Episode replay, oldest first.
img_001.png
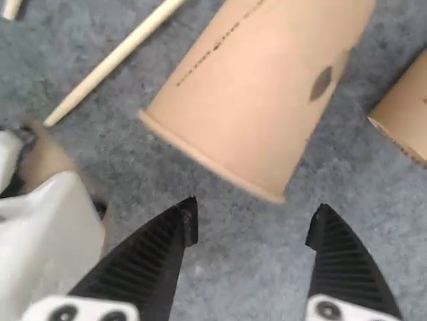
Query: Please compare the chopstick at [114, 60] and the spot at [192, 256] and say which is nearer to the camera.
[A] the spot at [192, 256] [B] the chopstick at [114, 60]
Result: [B]
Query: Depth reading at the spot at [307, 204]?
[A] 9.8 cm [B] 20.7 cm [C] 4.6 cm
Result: [B]
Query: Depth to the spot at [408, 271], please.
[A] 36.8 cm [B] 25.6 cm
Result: [B]
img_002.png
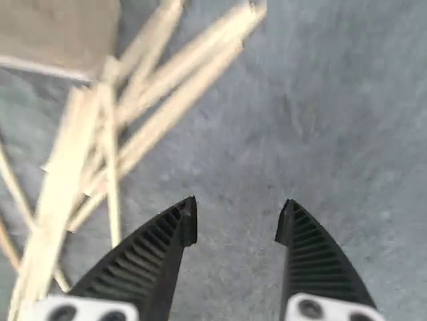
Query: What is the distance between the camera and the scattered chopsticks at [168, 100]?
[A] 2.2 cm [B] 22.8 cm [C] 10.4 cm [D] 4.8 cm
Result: [B]
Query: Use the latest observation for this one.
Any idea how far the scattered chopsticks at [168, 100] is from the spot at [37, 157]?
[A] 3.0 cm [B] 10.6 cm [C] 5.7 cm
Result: [B]
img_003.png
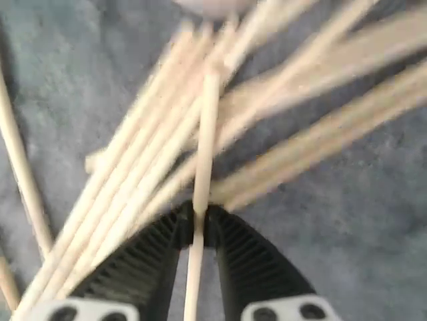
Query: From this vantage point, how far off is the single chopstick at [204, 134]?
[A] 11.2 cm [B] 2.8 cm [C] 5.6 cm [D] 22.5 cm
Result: [A]
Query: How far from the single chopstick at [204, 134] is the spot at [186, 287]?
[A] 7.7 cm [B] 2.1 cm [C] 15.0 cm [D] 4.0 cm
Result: [A]
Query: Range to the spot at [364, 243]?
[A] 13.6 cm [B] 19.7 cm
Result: [A]
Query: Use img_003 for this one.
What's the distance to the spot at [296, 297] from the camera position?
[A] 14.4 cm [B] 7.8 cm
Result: [B]
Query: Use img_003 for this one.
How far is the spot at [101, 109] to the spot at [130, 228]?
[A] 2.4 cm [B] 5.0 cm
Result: [B]
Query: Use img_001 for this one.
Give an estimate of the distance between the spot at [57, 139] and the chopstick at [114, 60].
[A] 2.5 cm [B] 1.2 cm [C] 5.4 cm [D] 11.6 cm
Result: [C]
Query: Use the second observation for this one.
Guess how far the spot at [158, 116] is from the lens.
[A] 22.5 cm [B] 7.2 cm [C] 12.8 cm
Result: [A]
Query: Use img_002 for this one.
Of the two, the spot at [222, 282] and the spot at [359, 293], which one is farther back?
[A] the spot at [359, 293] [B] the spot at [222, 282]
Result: [B]
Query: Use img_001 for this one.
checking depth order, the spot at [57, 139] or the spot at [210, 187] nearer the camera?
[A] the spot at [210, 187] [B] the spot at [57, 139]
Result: [B]
